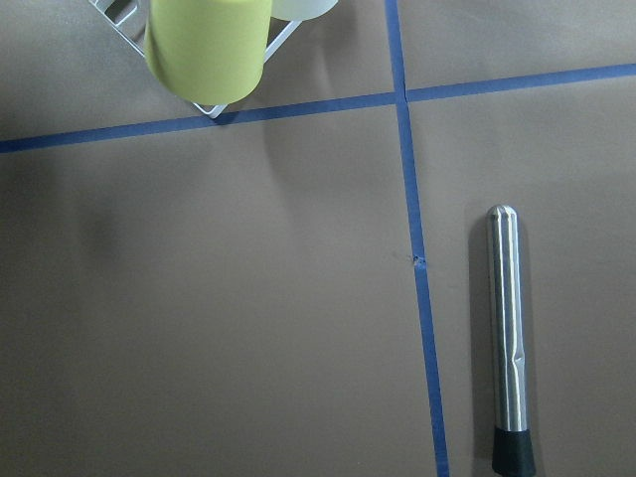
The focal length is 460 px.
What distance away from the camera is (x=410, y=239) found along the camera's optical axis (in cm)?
37.5

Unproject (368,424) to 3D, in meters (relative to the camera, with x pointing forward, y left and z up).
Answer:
(0.377, -0.040, -0.150)

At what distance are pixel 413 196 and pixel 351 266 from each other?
76mm

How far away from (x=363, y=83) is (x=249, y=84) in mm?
120

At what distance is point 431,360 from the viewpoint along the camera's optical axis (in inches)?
14.74

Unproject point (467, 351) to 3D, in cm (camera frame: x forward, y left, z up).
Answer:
(37.4, -12.0, -8.9)

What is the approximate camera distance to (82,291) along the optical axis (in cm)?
38.3

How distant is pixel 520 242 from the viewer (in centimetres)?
37.1

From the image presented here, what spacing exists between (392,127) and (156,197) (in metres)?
0.20

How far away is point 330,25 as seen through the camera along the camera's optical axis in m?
0.38

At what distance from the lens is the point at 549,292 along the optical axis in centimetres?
37.1

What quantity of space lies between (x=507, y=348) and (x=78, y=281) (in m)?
0.35

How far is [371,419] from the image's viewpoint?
14.82 inches

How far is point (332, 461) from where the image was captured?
0.38 metres

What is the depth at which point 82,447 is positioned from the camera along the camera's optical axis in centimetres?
38.4

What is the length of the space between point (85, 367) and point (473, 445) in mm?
325

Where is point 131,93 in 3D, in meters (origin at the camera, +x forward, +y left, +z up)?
(0.380, 0.154, 0.121)

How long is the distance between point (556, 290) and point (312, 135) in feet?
0.77
